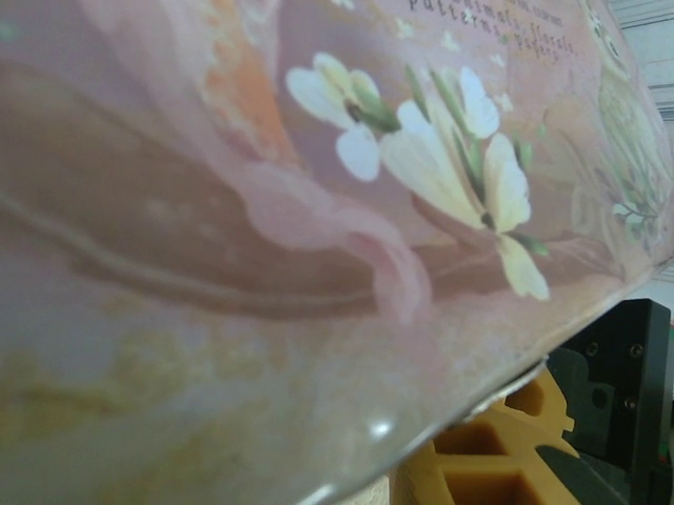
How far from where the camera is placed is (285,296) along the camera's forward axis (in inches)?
2.39

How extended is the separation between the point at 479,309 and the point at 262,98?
5.5 cm

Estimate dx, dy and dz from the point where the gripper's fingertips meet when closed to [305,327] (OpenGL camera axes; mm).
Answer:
(-5, 23, 33)

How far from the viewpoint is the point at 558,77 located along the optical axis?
0.339 ft

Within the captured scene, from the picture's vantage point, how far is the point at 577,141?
0.346ft

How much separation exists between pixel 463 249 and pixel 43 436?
7.0 cm

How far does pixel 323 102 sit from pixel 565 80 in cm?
7.5

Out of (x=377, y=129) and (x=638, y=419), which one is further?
(x=638, y=419)

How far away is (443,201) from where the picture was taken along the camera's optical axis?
0.256 feet

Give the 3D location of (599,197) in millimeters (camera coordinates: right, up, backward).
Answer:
(71, 14, -108)

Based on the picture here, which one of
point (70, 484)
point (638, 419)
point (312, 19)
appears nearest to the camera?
point (70, 484)

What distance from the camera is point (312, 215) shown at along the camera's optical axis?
0.215 feet

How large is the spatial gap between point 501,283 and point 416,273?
2.3cm

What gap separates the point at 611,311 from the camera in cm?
13.1

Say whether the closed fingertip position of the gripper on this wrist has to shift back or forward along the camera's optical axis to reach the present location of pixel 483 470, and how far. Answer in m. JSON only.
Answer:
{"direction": "back", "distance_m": 0.037}

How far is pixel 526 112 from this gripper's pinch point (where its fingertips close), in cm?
7.9

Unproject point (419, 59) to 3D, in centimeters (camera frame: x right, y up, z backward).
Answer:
(1.6, 3.6, -7.7)

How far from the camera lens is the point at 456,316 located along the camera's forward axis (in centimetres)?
7.6

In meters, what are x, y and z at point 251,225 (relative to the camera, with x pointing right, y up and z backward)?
(-0.012, 0.004, -0.060)

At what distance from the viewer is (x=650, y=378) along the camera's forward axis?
117 mm

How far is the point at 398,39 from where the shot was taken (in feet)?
0.246

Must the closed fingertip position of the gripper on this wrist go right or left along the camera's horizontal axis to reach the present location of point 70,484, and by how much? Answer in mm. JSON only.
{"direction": "left", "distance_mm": 30}

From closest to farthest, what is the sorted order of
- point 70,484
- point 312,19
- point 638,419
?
point 70,484 < point 312,19 < point 638,419

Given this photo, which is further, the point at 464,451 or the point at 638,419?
the point at 638,419

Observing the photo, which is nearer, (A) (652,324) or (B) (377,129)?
(B) (377,129)
